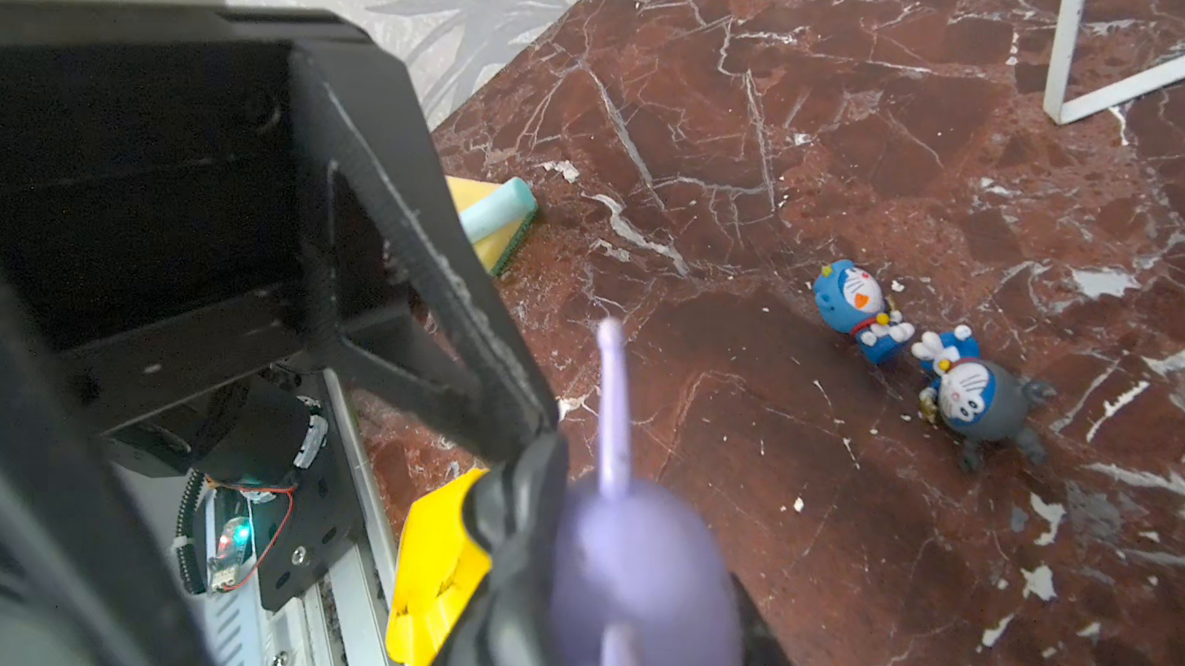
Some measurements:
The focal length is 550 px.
Input: If this photo were rotated 180 degrees, would the blue toy at column 858, row 311 end up left of centre?
Output: Yes
Input: Panning which way, left or right, would carry the blue toy at column 858, row 311 out of view before it ever reaches the centre?
Output: Left
Input: If you convert top-origin pixel y to y-up coordinates using y' = height - y, which has the larger y', the purple toy at column 646, row 624 or the blue toy at column 858, row 311?
Output: The blue toy
